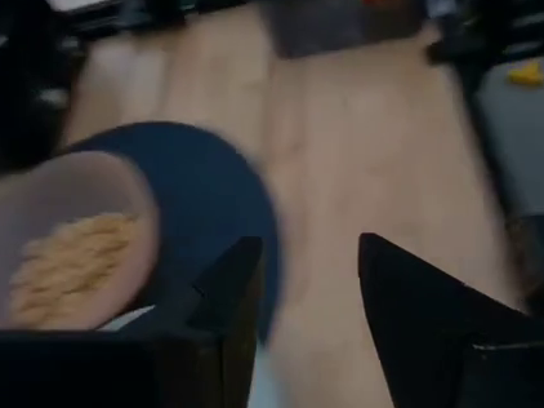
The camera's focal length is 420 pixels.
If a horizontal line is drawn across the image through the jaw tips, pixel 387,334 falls below it.
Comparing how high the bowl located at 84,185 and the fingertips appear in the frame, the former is higher.
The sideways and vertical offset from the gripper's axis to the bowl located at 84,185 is 20.5 cm to the left and 8.7 cm down.
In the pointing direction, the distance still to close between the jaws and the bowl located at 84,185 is 28.9 cm.
